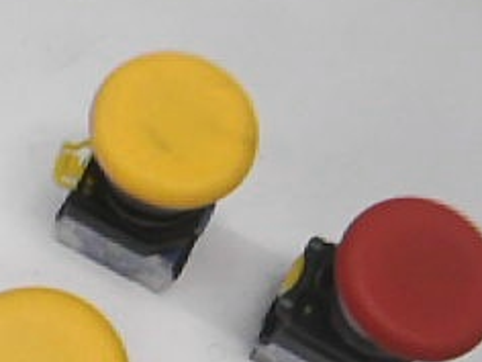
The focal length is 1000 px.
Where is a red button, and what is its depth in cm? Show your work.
Pixel: (419, 277)
Edge pixels: (357, 218), (480, 341)
Apparent size = √((480 - 357)² + (341 - 218)²) = 174 px
True size ≈ 3.8 cm
Distance = focal length · true size / apparent size = 1000 · 3.8 / 174 = 21.8 cm
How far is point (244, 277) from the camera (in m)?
0.29
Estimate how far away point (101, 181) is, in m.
0.25
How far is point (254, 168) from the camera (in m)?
0.30
